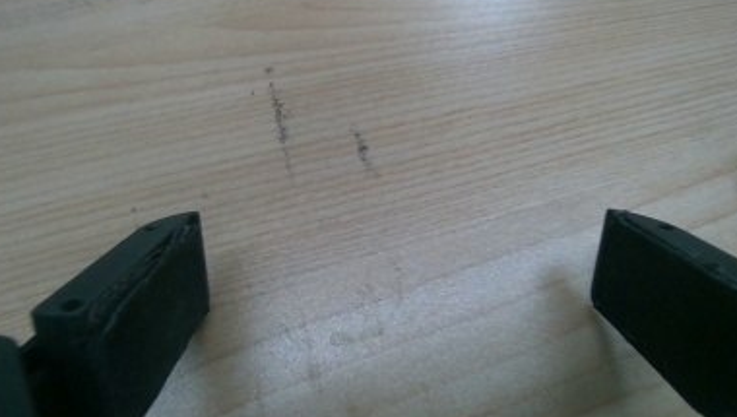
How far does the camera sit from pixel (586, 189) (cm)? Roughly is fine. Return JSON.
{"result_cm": 12}
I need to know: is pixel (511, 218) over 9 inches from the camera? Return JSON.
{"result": false}
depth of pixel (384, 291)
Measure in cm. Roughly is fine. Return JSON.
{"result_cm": 10}
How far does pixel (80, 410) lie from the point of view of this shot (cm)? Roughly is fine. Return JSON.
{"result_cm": 6}
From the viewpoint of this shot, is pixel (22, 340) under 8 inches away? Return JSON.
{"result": true}
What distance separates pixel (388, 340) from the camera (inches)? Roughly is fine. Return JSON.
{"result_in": 4}
